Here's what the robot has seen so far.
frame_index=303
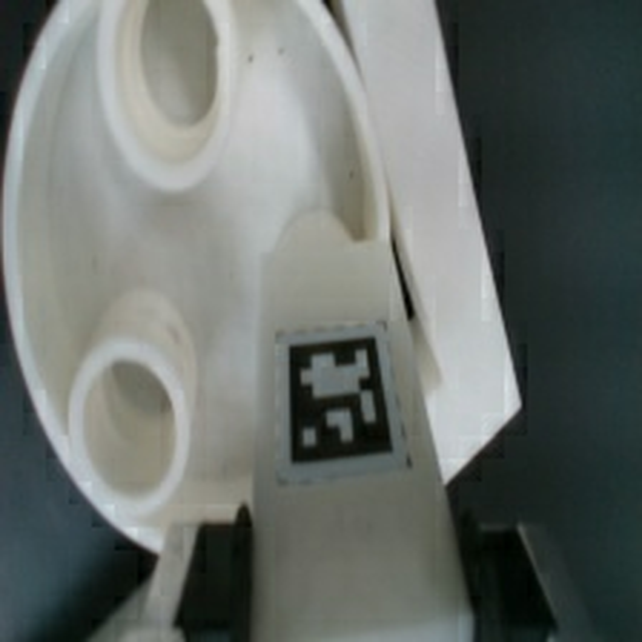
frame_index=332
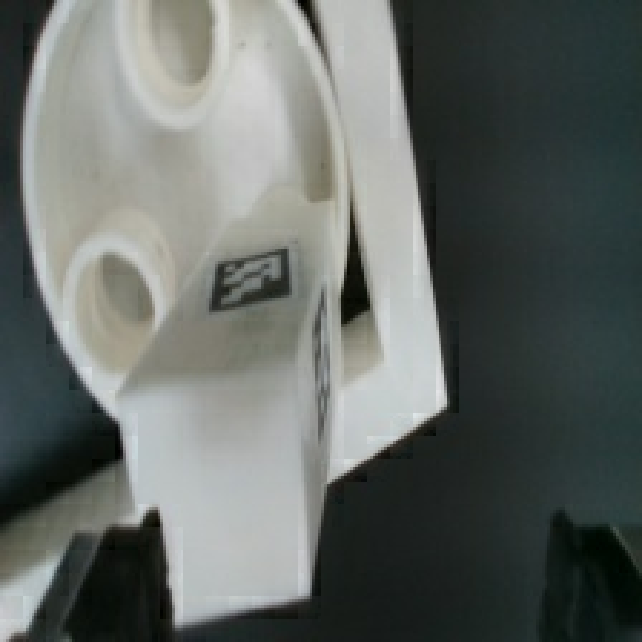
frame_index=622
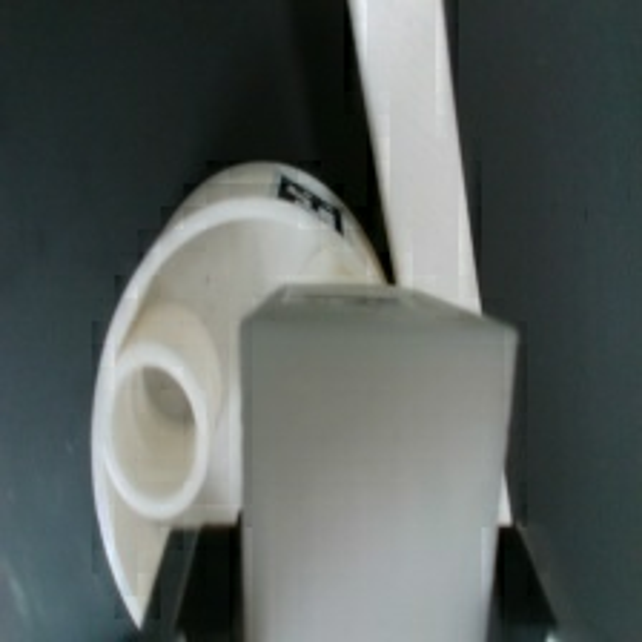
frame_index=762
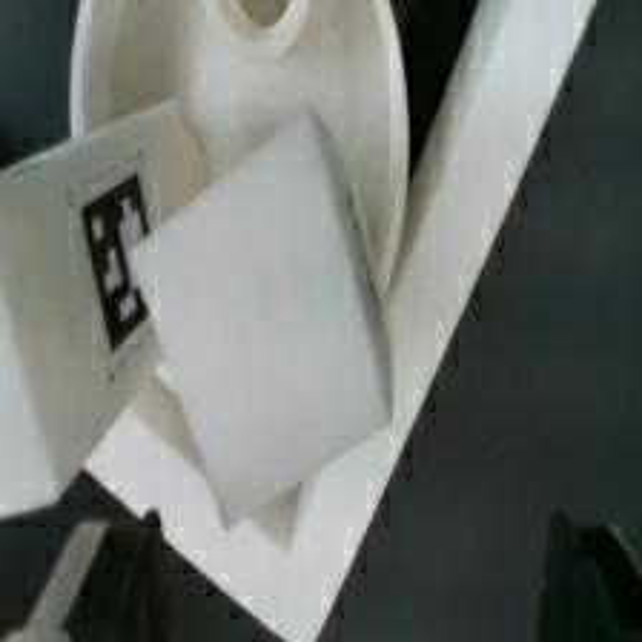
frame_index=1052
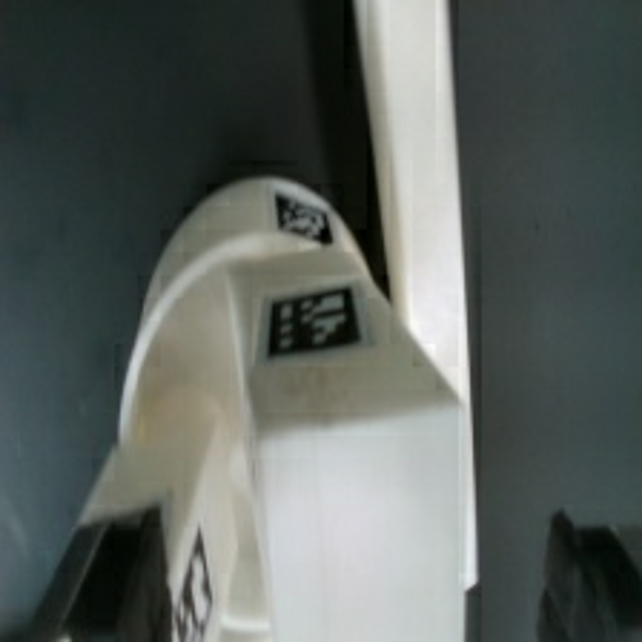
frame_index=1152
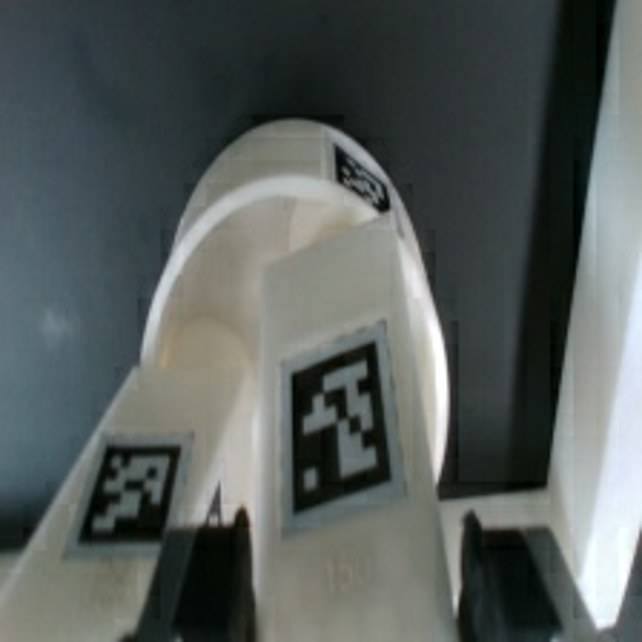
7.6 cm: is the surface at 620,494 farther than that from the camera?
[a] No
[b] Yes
b
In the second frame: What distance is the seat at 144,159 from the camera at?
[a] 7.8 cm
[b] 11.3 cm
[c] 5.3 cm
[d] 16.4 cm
d
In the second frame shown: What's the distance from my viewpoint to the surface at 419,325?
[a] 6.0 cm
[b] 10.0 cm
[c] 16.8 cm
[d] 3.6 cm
c
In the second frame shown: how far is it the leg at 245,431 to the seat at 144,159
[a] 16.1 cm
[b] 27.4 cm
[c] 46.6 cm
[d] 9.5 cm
d
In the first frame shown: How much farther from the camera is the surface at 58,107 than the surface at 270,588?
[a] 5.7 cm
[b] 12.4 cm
a
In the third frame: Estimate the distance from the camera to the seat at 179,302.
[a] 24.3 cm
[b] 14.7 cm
b
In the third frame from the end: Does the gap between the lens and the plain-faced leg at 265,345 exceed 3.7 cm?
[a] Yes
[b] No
a
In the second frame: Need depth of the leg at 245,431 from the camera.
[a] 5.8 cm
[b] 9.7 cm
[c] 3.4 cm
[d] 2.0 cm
b
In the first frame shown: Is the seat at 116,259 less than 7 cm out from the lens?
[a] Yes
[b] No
b
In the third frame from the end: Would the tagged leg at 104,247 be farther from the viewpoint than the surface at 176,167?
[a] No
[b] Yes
a
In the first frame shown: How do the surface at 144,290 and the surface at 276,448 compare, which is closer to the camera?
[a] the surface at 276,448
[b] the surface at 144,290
a
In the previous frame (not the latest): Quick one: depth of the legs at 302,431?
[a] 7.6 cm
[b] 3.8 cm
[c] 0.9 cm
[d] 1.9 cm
a
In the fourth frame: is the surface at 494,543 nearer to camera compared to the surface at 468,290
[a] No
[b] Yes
a
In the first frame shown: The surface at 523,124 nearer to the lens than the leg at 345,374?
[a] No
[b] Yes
a
